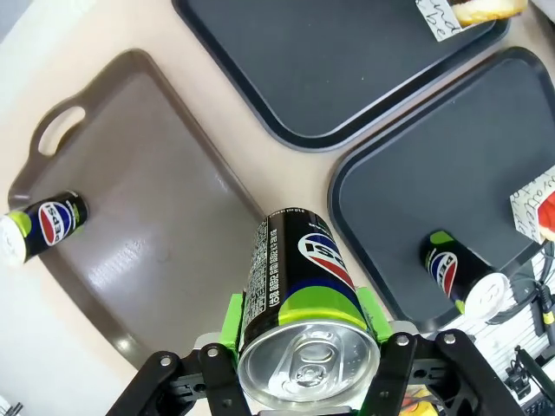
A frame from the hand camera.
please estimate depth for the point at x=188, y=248 13.5in
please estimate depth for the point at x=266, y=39 10.7in
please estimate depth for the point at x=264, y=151 12.2in
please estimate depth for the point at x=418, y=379 3.6in
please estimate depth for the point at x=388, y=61 10.9in
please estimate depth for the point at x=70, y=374 17.0in
